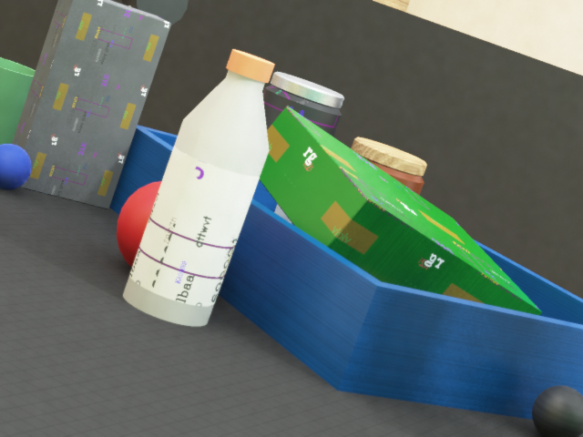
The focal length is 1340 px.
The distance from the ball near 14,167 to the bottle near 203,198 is 26.6 centimeters.
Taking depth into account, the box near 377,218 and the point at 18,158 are 31.0 centimeters apart.
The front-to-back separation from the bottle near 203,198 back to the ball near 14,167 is 20.5 centimeters.
